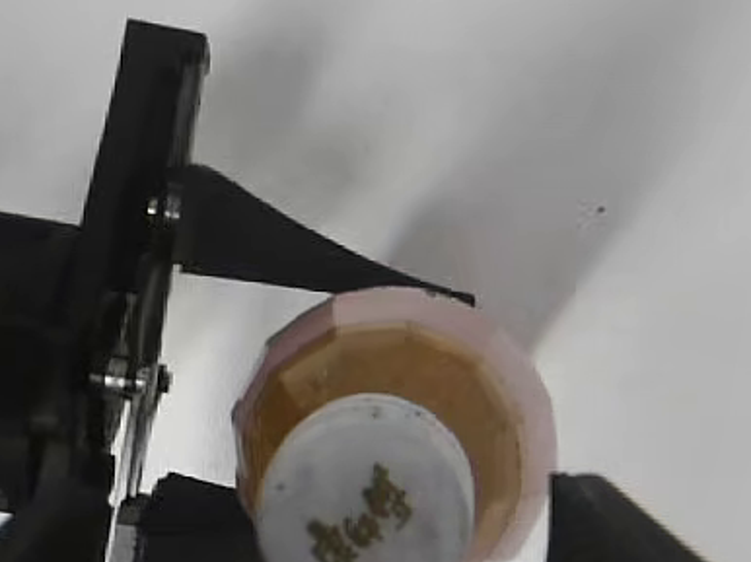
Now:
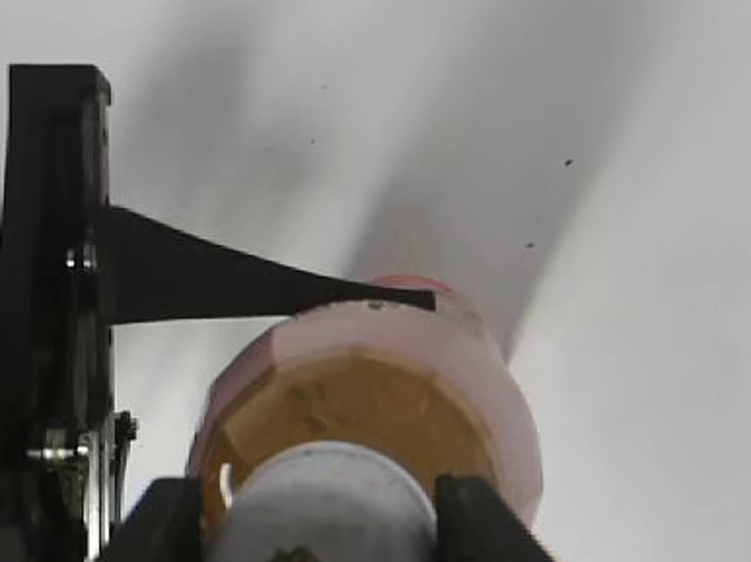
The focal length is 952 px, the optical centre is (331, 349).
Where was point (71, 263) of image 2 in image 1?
[152, 211]
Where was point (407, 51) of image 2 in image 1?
[469, 78]
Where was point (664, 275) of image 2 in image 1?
[678, 324]
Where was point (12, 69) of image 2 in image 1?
[130, 23]
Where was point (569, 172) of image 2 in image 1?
[601, 216]
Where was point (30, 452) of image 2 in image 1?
[92, 376]
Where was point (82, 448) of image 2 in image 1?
[139, 381]
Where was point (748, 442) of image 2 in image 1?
[733, 494]
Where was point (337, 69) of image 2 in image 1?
[400, 84]
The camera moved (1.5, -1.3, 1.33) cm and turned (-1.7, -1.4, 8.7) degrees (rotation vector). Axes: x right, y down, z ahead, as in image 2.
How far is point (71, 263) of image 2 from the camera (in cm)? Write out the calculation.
Same point in image 1: (152, 211)
Lens distortion: small
Corrected for the turn = (152, 211) rotated by (1.7, 1.4, -8.7) degrees = (154, 210)
Disparity in x = 154 - 71 = 83 px
Pixels from centre = 154 - 331 = -177 px
Depth = (focal length * move right - pixels from centre * move ahead) / disparity = (952 * 1.5 - (-177) * 1.33) / 83 = (1428 - (-235.41)) / 83 = 1663.41 / 83 = 20.0 cm
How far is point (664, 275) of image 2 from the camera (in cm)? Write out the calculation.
Same point in image 1: (678, 324)
Lens distortion: small
Corrected for the turn = (678, 324) rotated by (1.7, 1.4, -8.7) degrees = (695, 241)
Disparity in y = 241 - 275 = -34 px
Pixels from centre = 241 - 349 = -108 px
Depth = (focal length * move down - pixels from centre * move ahead) / disparity = (952 * (-1.3) - (-108) * 1.33) / (-34) = (-1237.6 - (-143.64)) / (-34) = -1093.96 / (-34) = 32.2 cm
